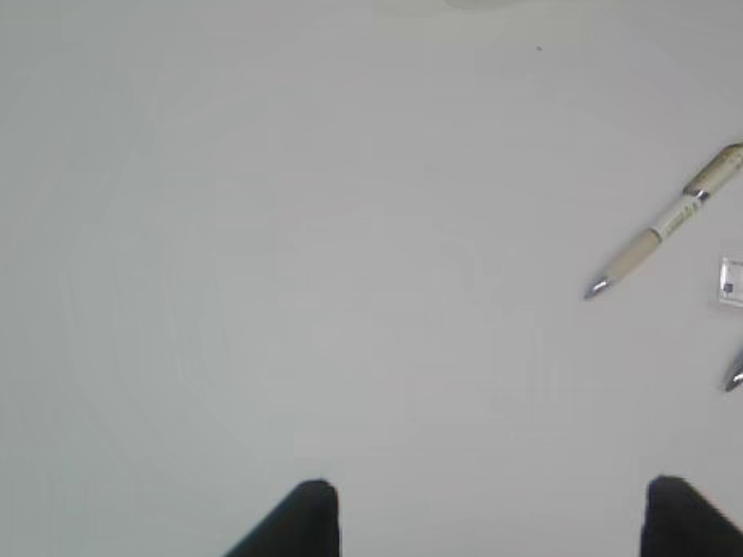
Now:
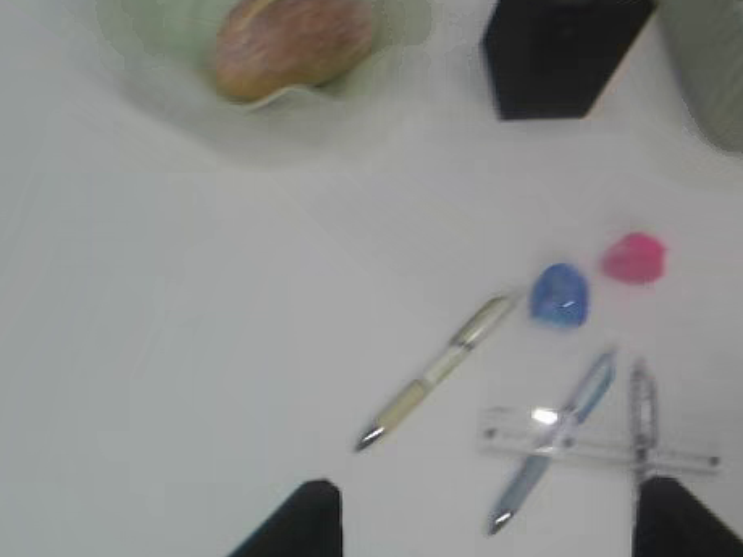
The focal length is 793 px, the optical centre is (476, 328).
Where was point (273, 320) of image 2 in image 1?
[501, 168]
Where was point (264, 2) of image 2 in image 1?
out of view
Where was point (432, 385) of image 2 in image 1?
[663, 235]
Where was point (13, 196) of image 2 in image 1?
[257, 46]
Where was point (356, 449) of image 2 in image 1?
[584, 297]
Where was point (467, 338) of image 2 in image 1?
[701, 187]
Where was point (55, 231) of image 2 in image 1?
[296, 81]
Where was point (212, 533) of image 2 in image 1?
[448, 373]
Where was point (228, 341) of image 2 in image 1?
[458, 189]
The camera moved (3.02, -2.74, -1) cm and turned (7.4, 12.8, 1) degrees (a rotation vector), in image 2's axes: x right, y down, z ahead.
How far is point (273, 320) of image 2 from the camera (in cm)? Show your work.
In image 1: (501, 168)
Lens distortion: small
With the camera's turn undone = (501, 168) rotated by (-7.4, -12.8, -1) degrees = (321, 272)
Parallax in x = 321 - 273 = 48 px
Pixels from centre = 321 - 476 = -155 px
Depth = (focal length · move right - pixels from centre · move ahead) / parallax = (793 · 3.02 - (-155) · (-1)) / 48 = (2394.86 - 155) / 48 = 2239.86 / 48 = 46.7 cm
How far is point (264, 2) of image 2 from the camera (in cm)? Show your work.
In image 1: out of view, so can't triangulate
Estimated depth ≈ 49.1 cm
